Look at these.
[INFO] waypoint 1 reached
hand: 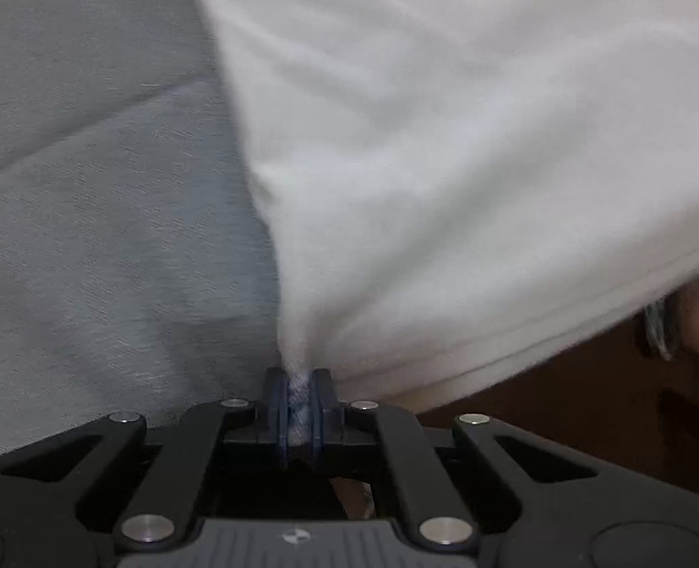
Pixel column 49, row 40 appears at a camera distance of 15.2 centimeters.
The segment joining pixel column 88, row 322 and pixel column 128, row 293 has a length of 1.6 centimeters.
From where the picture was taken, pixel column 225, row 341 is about 15.1 centimeters away.
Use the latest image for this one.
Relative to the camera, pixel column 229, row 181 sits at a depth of 15.7 centimeters.
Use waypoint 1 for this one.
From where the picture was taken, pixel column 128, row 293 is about 14.9 centimeters away.
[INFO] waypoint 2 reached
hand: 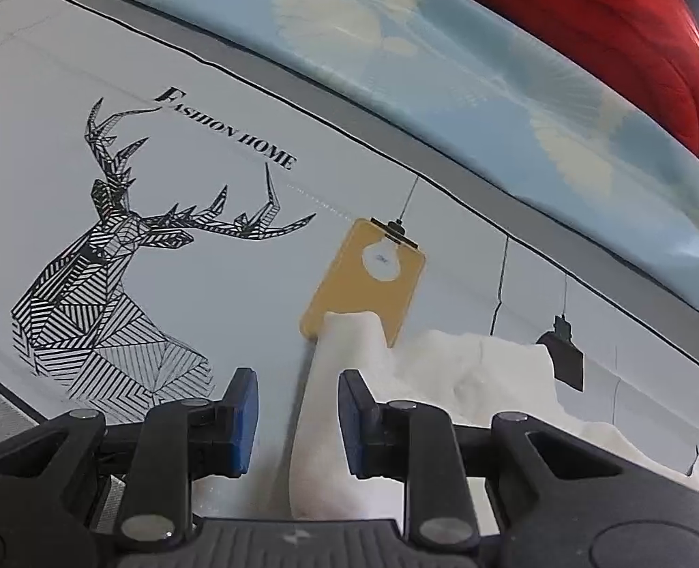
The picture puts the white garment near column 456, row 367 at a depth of 30.3 centimeters.
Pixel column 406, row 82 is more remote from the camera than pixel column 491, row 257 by 6.3 centimeters.
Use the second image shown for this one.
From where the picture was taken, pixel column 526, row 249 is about 44.1 centimeters away.
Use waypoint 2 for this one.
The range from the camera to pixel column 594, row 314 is 43.1 centimeters.
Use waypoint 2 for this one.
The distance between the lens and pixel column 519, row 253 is 43.4 centimeters.
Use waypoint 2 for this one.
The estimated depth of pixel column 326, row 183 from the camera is 38.6 centimeters.
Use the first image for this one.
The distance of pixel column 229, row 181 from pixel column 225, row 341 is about 5.1 centimeters.
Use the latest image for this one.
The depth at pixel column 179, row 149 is 34.9 centimeters.
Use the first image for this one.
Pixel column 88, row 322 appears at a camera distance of 14.6 centimeters.
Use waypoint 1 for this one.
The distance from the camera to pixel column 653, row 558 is 5.2 centimeters.
